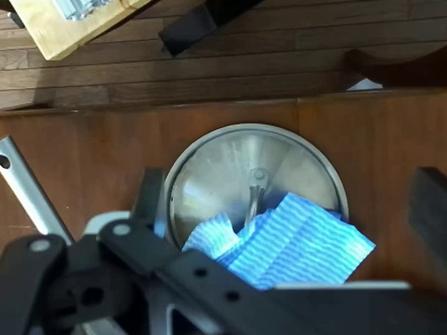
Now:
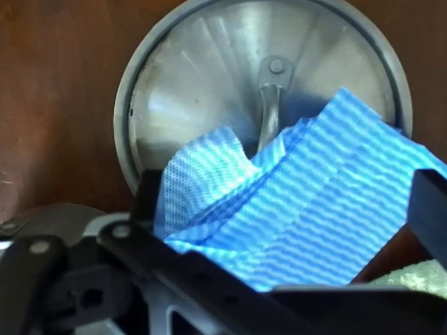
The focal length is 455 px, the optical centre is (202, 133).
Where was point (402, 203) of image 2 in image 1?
[345, 263]
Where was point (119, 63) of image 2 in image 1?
[165, 169]
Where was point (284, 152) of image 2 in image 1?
[255, 229]
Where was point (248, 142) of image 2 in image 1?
[244, 220]
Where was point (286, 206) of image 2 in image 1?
[260, 262]
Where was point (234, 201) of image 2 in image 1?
[229, 257]
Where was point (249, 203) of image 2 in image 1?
[237, 259]
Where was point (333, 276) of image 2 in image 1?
hidden
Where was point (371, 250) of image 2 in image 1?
hidden
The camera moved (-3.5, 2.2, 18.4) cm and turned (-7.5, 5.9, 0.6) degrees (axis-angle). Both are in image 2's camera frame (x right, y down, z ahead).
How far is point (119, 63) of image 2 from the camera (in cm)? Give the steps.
In image 1: (165, 169)
Lens distortion: small
Without the rotation = (165, 169) rotated by (7.5, -5.9, -0.6) degrees = (117, 110)
Disparity in y = 110 - 63 = 47 px
Pixels from centre = 110 - 133 = -23 px
Depth = (focal length * move down - pixels from centre * move ahead) / disparity = (455 * 2.2 - (-23) * 18.4) / 47 = (1001 - (-423.2)) / 47 = 1424.2 / 47 = 30.3 cm
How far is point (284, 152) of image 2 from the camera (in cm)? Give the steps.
In image 1: (255, 229)
Lens distortion: small
Without the rotation = (255, 229) rotated by (7.5, -5.9, -0.6) degrees = (208, 167)
Disparity in x = 208 - 284 = -76 px
Pixels from centre = 208 - 202 = 6 px
Depth = (focal length * move right - pixels from centre * move ahead) / disparity = (455 * (-3.5) - 6 * 18.4) / (-76) = (-1592.5 - 110.4) / (-76) = -1702.9 / (-76) = 22.4 cm
